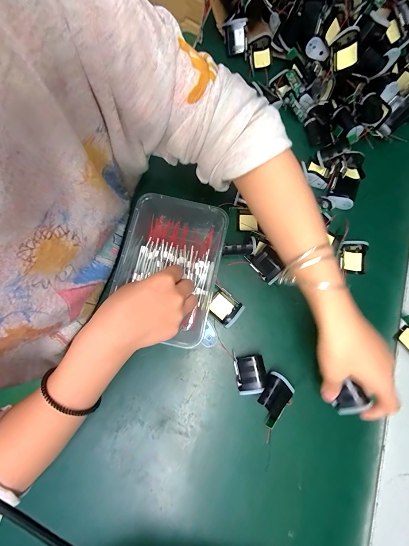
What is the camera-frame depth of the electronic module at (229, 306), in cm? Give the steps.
Edge pixels: (215, 286), (243, 310)
Real size across the line of sight: about 4.7 cm
Size in the image = sqrt((243 - 215)^2 + (310 - 286)^2) = 37 px
Focal length: about 260 px
Distance = focal length * real size / size in the image = 260 * 4.7 / 37 = 33.0 cm
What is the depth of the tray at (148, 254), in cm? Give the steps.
Edge pixels: (197, 202), (165, 344)
Real size across the line of sight: about 17.9 cm
Size in the image = sqrt((197 - 165)^2 + (344 - 202)^2) = 146 px
Distance = focal length * real size / size in the image = 260 * 17.9 / 146 = 31.9 cm
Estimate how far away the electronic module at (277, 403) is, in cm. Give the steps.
Edge pixels: (286, 378), (265, 424)
Real size across the line of sight: about 5.9 cm
Size in the image = sqrt((286 - 265)^2 + (424 - 378)^2) = 51 px
Distance = focal length * real size / size in the image = 260 * 5.9 / 51 = 30.1 cm
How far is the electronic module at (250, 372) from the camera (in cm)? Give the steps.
Edge pixels: (250, 354), (250, 395)
Real size across the line of sight: about 4.9 cm
Size in the image = 395 - 354 = 41 px
Distance = focal length * real size / size in the image = 260 * 4.9 / 41 = 31.1 cm
